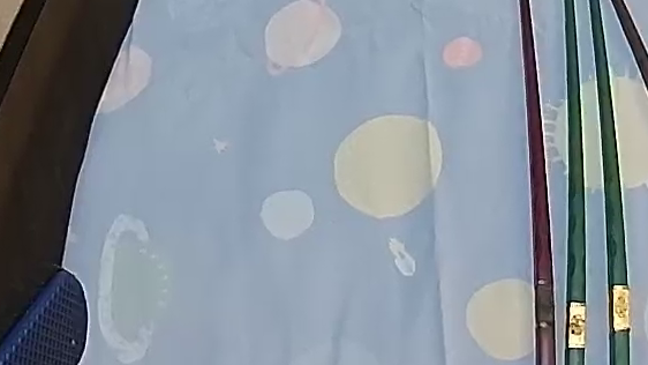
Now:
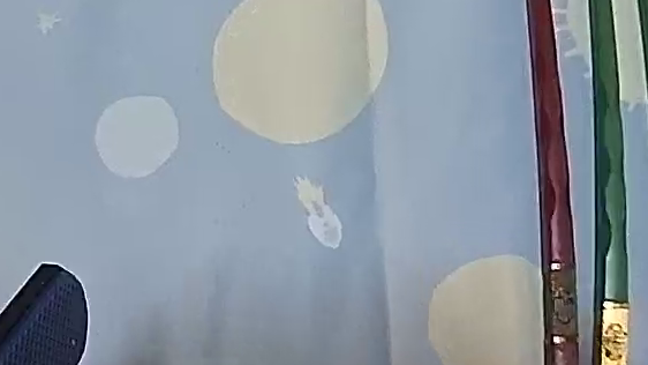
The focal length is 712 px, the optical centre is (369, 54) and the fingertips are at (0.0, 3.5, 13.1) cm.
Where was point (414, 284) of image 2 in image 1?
[458, 297]
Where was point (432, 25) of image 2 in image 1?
[470, 146]
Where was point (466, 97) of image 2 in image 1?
[490, 188]
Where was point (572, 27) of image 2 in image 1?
[556, 143]
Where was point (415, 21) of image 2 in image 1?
[461, 143]
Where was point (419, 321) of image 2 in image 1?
[461, 317]
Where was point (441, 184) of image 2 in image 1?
[474, 239]
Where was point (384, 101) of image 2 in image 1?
[441, 191]
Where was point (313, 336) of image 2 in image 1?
[399, 329]
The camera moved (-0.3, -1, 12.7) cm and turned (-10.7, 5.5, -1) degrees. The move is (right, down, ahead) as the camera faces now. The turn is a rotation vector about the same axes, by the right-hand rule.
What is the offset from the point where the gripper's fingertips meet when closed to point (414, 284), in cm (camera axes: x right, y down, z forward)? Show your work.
In image 1: (458, 297)
Lens distortion: too large to triangulate
Estimated depth: about 16.8 cm
Right of the camera: about 1.1 cm
Down from the camera: about 5.6 cm
Offset = (right, down, depth) - fingertips = (1.1, 5.6, 16.8) - (0.0, 3.5, 13.1) = (1.1, 2.1, 3.7) cm
Between the fingers? no
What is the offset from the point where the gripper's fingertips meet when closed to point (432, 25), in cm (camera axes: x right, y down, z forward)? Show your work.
In image 1: (470, 146)
Lens distortion: too large to triangulate
Estimated depth: about 20.2 cm
Right of the camera = (x - centre x) * depth / focal length = (432 - 369) * 20.2 / 712 = 1.8 cm
Down from the camera = (y - centre y) * depth / focal length = (25 - 54) * 20.2 / 712 = -0.8 cm
Offset = (right, down, depth) - fingertips = (1.8, -0.8, 20.2) - (0.0, 3.5, 13.1) = (1.8, -4.3, 7.1) cm
Between the fingers? no
